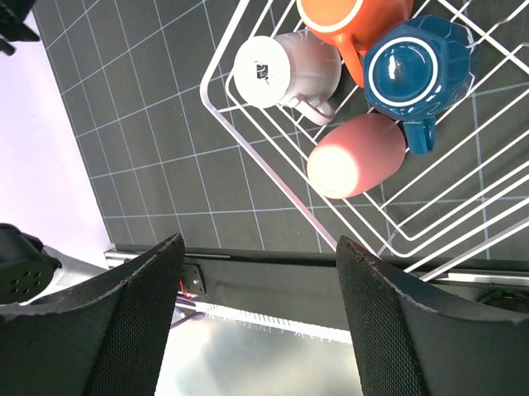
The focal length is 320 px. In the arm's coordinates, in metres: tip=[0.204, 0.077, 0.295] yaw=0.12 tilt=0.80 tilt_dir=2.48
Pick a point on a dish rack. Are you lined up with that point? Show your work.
Dish rack: at (426, 239)
Going straight down, the gripper lands at: (397, 155)
Offset right in the image ≈ 0.032 m
Offset up in the image ≈ -0.109 m
Image right, in the arm's axes = (cos(yaw), sin(yaw)) = (cos(0.12), sin(0.12)) = (0.993, 0.120)
Image up, in the arm's axes = (-sin(yaw), cos(yaw)) = (-0.120, 0.993)
Move = offset right · image right + offset up · image up = 0.032 · (0.993, 0.120) + (-0.109) · (-0.120, 0.993) = (0.045, -0.104) m
Target = tip + move = (0.204, 0.077) + (0.045, -0.104) = (0.249, -0.027) m
Distance to move = √(0.045² + (-0.104)²) = 0.113 m
Lined up (within 0.02 m)? 0.113 ≥ 0.02, so no
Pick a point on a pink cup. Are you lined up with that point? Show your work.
Pink cup: at (360, 153)
Going straight down, the gripper lands at: (397, 155)
Offset right in the image ≈ -0.017 m
Offset up in the image ≈ 0.010 m
Image right, in the arm's axes = (cos(yaw), sin(yaw)) = (cos(0.12), sin(0.12)) = (0.993, 0.120)
Image up, in the arm's axes = (-sin(yaw), cos(yaw)) = (-0.120, 0.993)
Move = offset right · image right + offset up · image up = -0.017 · (0.993, 0.120) + 0.010 · (-0.120, 0.993) = (-0.018, 0.008) m
Target = tip + move = (0.204, 0.077) + (-0.018, 0.008) = (0.186, 0.085) m
Distance to move = √((-0.018)² + 0.008²) = 0.01970 m
Lined up (within 0.02 m)? 0.01970 < 0.02, so yes
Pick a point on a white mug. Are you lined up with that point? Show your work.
White mug: at (293, 70)
Going straight down, the gripper lands at: (397, 155)
Offset right in the image ≈ -0.092 m
Offset up in the image ≈ 0.078 m
Image right, in the arm's axes = (cos(yaw), sin(yaw)) = (cos(0.12), sin(0.12)) = (0.993, 0.120)
Image up, in the arm's axes = (-sin(yaw), cos(yaw)) = (-0.120, 0.993)
Move = offset right · image right + offset up · image up = -0.092 · (0.993, 0.120) + 0.078 · (-0.120, 0.993) = (-0.101, 0.066) m
Target = tip + move = (0.204, 0.077) + (-0.101, 0.066) = (0.103, 0.143) m
Distance to move = √((-0.101)² + 0.066²) = 0.121 m
Lined up (within 0.02 m)? 0.121 ≥ 0.02, so no
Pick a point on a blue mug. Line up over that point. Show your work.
Blue mug: at (419, 69)
Going straight down, the gripper lands at: (397, 155)
Offset right in the image ≈ 0.025 m
Offset up in the image ≈ 0.077 m
Image right, in the arm's axes = (cos(yaw), sin(yaw)) = (cos(0.12), sin(0.12)) = (0.993, 0.120)
Image up, in the arm's axes = (-sin(yaw), cos(yaw)) = (-0.120, 0.993)
Move = offset right · image right + offset up · image up = 0.025 · (0.993, 0.120) + 0.077 · (-0.120, 0.993) = (0.016, 0.079) m
Target = tip + move = (0.204, 0.077) + (0.016, 0.079) = (0.220, 0.156) m
Distance to move = √(0.016² + 0.079²) = 0.081 m
Lined up to begin with (within 0.02 m)? 0.081 ≥ 0.02, so no
